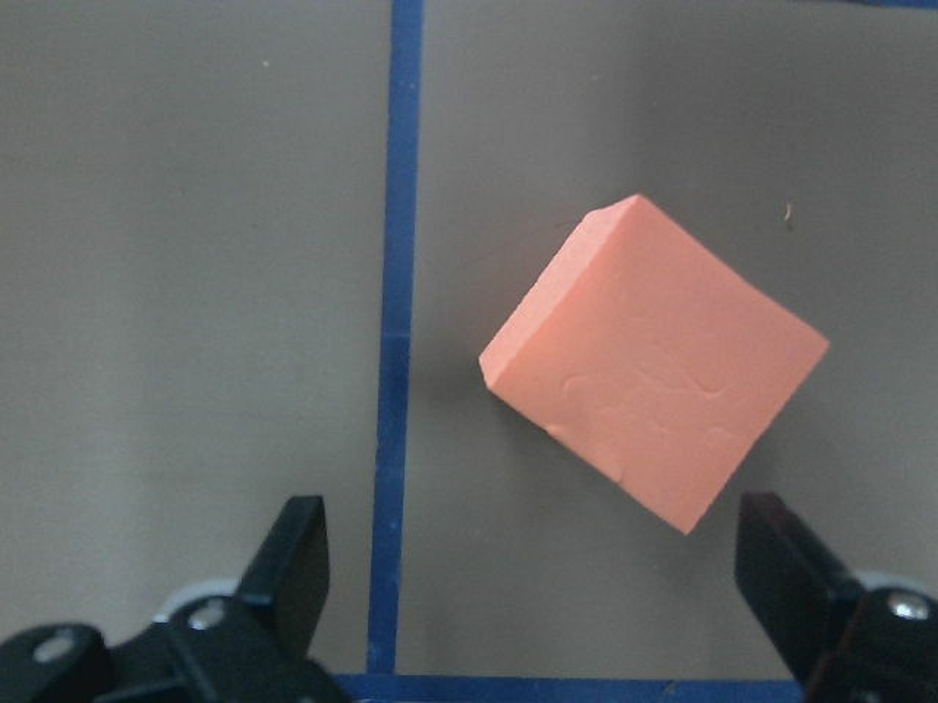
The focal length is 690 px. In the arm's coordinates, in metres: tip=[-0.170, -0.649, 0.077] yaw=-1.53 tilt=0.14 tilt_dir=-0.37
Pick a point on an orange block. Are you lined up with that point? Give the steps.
Orange block: pixel (650, 359)
Going straight down, the gripper lands at: (508, 447)
Gap right in the picture ≈ 0.030 m
Gap up in the picture ≈ 0.035 m
Picture right, in the arm's axes = (cos(yaw), sin(yaw)) = (cos(-1.53), sin(-1.53)) = (0.041, -0.999)
Picture up, in the arm's axes = (-sin(yaw), cos(yaw)) = (0.999, 0.041)
Move = gap right × picture right + gap up × picture up = 0.030 × (0.041, -0.999) + 0.035 × (0.999, 0.041) = (0.036, -0.029) m
New position = tip + move = (-0.170, -0.649) + (0.036, -0.029) = (-0.134, -0.678) m
Length of the move = √(0.036² + (-0.029)²) = 0.046 m
Lined up (within 0.02 m)? 0.046 ≥ 0.02, so no
